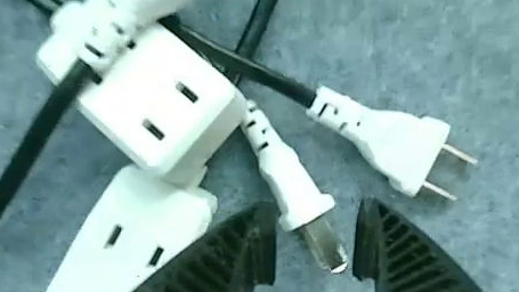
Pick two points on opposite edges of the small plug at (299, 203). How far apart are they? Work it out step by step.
Actual size ~ 5.2 cm
Edge pixels: (244, 134), (347, 262)
Apparent size = sqrt((347 - 244)**2 + (262 - 134)**2) = 164 px
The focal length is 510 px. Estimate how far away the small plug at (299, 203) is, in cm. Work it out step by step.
Distance = focal length * actual size / apparent size = 510 * 5.2 / 164 = 16.2 cm
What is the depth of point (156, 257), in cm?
14.5
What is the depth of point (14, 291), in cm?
15.9
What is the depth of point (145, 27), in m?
0.142
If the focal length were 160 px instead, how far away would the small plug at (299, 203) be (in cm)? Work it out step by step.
Distance = focal length * actual size / apparent size = 160 * 5.2 / 164 = 5.1 cm
